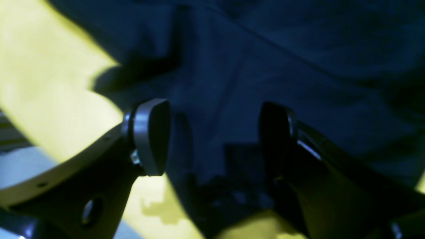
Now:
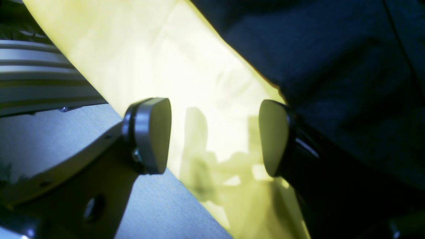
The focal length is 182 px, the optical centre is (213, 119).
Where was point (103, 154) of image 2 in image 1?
on the gripper
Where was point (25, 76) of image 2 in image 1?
out of view
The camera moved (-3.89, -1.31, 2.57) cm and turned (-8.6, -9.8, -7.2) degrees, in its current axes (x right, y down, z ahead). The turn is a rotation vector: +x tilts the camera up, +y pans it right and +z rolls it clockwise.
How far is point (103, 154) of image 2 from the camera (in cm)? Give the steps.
Match in image 1: it moves with the camera, so can't triangulate
Depth by eye ≈ 6.5 cm
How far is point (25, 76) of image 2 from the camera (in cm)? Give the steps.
Match in image 1: out of view, so can't triangulate
Depth by eye ≈ 18.9 cm
